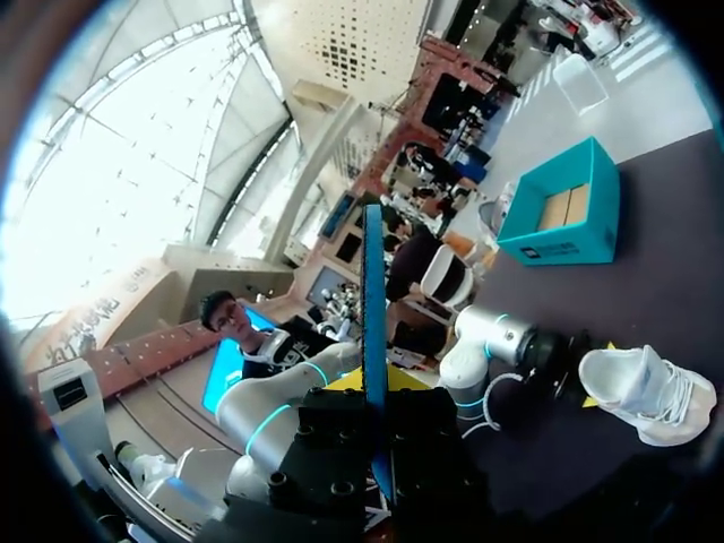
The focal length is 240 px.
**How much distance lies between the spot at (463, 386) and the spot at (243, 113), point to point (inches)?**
Roughly 302.7 in in a straight line.

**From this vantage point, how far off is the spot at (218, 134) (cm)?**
It's roughly 448.8 cm from the lens.

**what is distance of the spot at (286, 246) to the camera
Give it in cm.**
Estimated at 744.4 cm.

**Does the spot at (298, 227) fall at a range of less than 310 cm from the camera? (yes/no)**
No

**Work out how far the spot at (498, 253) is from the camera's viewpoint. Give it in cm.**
Somewhere near 90.8 cm.

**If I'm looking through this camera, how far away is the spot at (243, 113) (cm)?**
It's 476.2 cm away.

